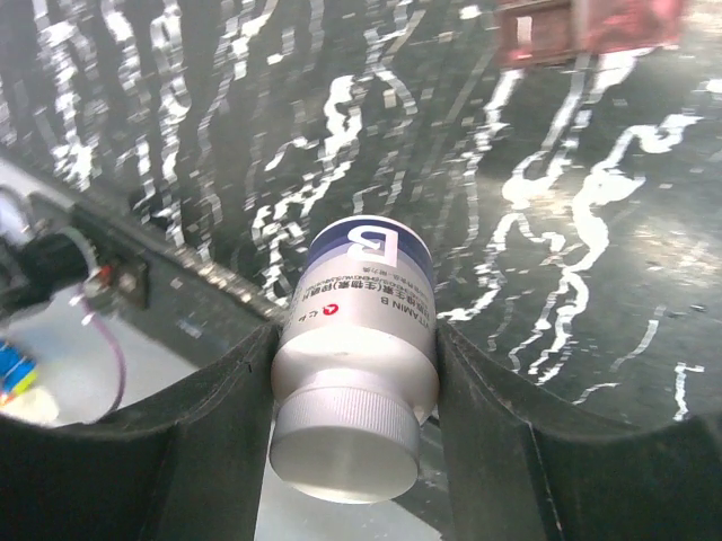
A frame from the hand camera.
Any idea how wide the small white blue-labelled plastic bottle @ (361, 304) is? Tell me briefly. About 4.5 centimetres.
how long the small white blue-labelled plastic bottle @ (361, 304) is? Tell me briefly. Best guess, 9.3 centimetres.
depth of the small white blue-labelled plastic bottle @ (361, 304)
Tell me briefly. Roughly 12.5 centimetres from the viewpoint.
